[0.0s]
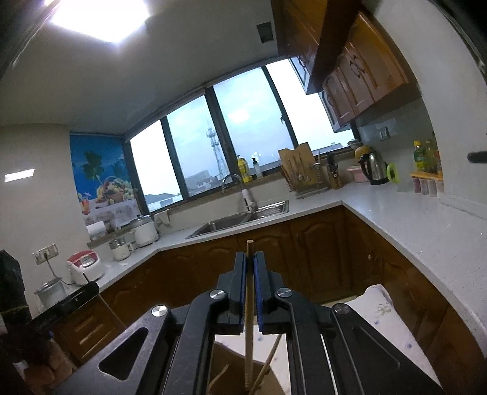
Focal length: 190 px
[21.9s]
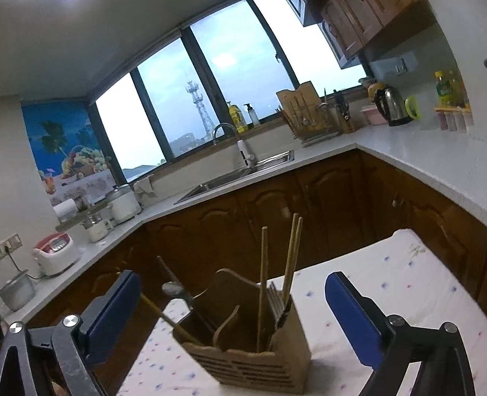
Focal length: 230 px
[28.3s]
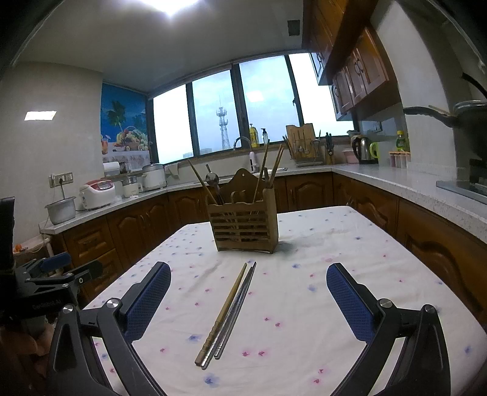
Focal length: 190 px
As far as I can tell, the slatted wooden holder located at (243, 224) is 1.3 feet from the camera.
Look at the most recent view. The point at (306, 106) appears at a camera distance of 5.9 feet.
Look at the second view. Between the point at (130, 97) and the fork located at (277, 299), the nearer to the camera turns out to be the fork located at (277, 299).
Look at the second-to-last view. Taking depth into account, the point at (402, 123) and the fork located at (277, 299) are 4.2 feet apart.
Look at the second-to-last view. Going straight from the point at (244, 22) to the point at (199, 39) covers 1.4 feet.
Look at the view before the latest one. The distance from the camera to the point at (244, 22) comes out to 5.1 feet.
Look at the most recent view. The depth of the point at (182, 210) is 5.4 feet.
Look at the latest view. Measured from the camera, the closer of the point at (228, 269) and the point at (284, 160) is the point at (228, 269).
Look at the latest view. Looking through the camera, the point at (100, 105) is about 4.5 feet away.
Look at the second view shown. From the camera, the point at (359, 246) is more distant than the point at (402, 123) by 0.8 feet.
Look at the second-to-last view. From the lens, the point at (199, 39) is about 5.5 feet away.
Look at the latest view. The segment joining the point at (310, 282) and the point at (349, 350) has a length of 0.5 feet.
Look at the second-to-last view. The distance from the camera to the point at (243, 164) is 5.8 feet.
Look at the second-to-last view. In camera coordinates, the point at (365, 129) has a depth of 4.1 feet.
